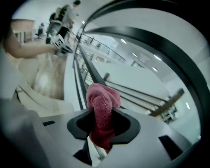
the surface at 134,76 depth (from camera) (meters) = 1.47
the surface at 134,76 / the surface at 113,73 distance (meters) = 0.89
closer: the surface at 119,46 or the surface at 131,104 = surface at 131,104
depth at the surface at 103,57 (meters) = 5.86
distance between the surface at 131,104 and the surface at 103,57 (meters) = 6.00
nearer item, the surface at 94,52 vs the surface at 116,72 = surface at 116,72
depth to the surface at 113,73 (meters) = 2.11
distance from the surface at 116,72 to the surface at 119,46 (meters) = 6.09
